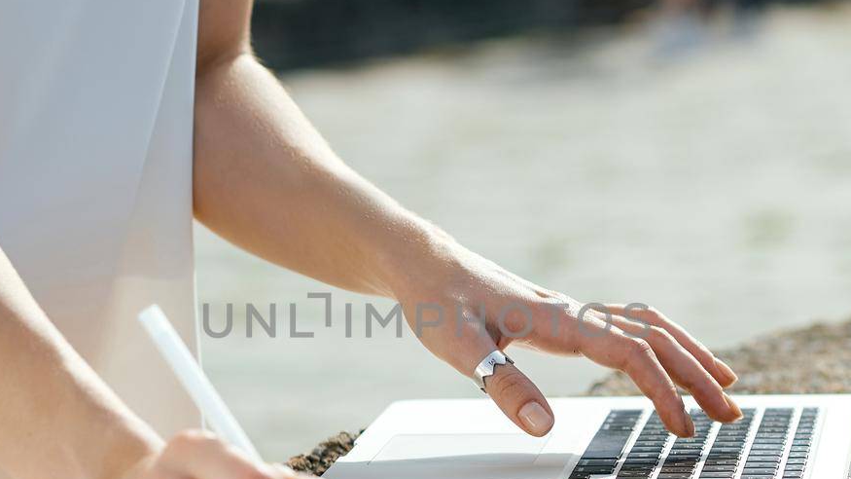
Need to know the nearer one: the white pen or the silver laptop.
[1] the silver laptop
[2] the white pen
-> [2] the white pen
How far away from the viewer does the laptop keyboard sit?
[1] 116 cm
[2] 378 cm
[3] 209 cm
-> [1] 116 cm
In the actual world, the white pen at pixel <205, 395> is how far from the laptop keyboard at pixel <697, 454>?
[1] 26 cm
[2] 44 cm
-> [1] 26 cm
